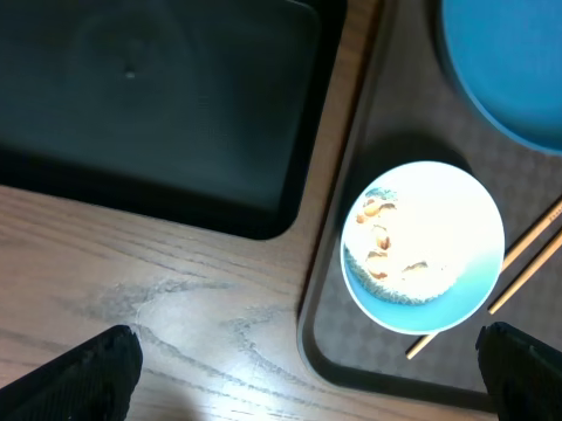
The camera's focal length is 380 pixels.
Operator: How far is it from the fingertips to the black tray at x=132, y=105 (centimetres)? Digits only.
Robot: 23.8
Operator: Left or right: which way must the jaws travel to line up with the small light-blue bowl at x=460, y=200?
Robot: right
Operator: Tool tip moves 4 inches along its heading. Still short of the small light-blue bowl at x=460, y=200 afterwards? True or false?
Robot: True
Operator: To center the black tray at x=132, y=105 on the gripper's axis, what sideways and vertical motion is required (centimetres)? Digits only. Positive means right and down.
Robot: [-12.3, -2.2]
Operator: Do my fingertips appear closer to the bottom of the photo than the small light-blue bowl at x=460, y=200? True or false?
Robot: True
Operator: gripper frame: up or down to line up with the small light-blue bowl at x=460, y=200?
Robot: down
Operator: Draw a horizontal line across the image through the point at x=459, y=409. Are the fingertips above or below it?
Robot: Above
